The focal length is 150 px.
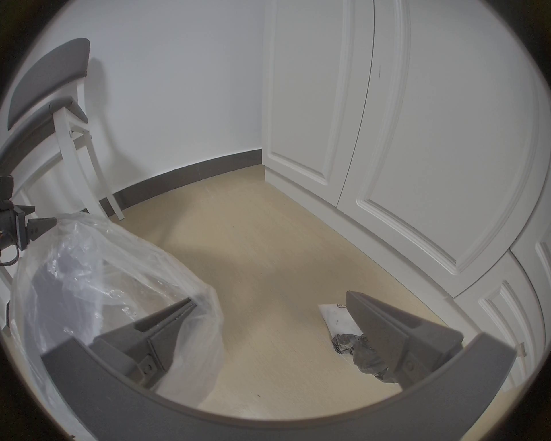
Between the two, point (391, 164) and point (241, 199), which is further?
point (241, 199)

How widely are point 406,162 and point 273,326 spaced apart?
0.407m

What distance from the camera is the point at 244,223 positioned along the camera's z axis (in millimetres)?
482

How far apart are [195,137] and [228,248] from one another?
1.770 ft

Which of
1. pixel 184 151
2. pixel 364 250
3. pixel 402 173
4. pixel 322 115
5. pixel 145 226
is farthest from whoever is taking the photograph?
pixel 184 151

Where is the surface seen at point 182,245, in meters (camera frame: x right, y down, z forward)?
(-0.276, 0.073, 0.397)

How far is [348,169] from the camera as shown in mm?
328

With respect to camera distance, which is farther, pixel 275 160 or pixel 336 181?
pixel 275 160

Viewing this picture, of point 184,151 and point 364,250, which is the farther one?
point 184,151

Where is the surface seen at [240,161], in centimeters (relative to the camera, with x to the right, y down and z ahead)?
(-19.5, -33.1, 78.3)

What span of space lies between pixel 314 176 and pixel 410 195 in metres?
0.270

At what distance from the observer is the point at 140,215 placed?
1.599ft

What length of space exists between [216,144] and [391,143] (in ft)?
2.328

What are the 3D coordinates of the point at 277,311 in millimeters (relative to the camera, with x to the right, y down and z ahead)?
(3, 190, 281)

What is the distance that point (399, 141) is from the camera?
20.6 cm

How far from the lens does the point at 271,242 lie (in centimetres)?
42.4

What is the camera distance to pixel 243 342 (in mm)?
230

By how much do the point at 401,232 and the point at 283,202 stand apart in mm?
406

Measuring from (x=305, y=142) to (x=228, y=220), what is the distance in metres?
0.345

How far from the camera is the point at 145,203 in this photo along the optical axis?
0.547 m

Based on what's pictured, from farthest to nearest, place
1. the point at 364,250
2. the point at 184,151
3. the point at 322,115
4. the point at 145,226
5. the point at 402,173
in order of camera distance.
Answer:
the point at 184,151 > the point at 145,226 > the point at 364,250 > the point at 322,115 > the point at 402,173

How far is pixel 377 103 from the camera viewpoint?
202mm

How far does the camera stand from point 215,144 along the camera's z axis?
651mm
